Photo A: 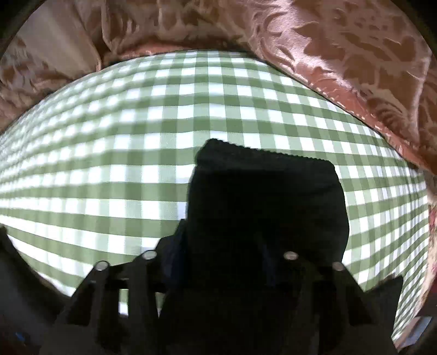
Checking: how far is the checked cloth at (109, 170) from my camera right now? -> That's 12.3 centimeters.
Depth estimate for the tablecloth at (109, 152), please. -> Roughly 12.7 centimeters from the viewpoint.
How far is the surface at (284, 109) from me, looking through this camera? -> It's about 15.2 centimeters away.
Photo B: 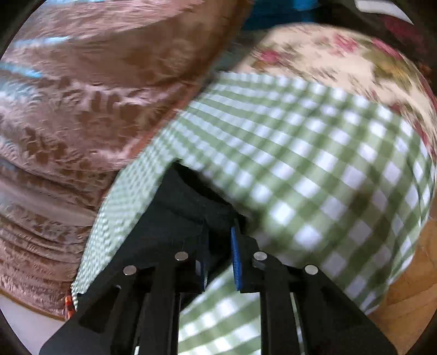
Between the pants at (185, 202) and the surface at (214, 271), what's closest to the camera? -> The surface at (214, 271) is closer to the camera.
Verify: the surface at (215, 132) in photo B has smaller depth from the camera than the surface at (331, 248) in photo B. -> No
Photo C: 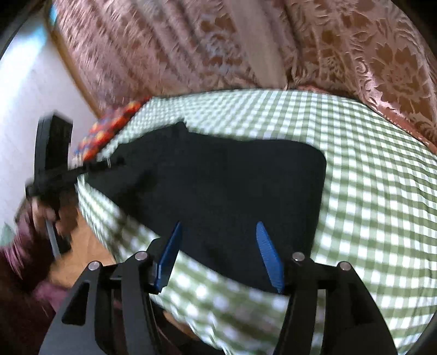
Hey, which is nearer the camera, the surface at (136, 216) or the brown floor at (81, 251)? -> Looks like the surface at (136, 216).
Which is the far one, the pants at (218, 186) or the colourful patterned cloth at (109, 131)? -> The colourful patterned cloth is deeper.
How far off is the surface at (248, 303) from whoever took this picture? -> Roughly 14.2 centimeters.
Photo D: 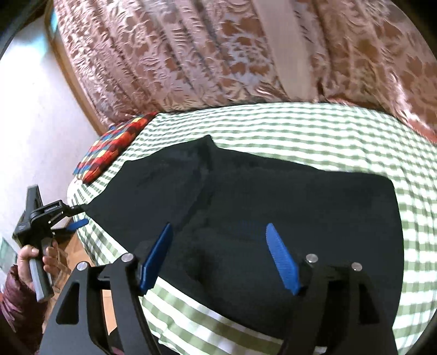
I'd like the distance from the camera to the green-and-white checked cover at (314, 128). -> Its depth is about 29.9 centimeters.
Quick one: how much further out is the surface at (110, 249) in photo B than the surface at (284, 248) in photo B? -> The surface at (110, 249) in photo B is farther by 22.2 centimeters.
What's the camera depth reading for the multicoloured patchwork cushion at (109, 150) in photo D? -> Close to 55.8 centimeters.
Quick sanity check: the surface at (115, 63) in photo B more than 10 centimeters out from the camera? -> Yes
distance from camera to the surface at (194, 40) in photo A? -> That's 18.1 centimeters.
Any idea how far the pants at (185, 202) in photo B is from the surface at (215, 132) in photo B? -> roughly 11.5 centimeters
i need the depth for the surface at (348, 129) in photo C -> Around 26.1 centimeters.
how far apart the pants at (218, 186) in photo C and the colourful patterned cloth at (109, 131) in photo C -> Best guess: 65.5 centimeters.
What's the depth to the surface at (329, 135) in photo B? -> Its depth is about 11.9 centimeters.
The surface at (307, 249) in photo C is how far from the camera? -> 16.1 centimeters.
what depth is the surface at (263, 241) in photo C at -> 9.9 centimeters.
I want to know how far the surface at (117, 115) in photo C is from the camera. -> Roughly 67.4 centimeters.
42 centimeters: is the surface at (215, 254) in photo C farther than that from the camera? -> No
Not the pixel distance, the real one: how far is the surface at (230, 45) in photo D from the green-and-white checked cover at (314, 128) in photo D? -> Just about 30.3 centimeters.
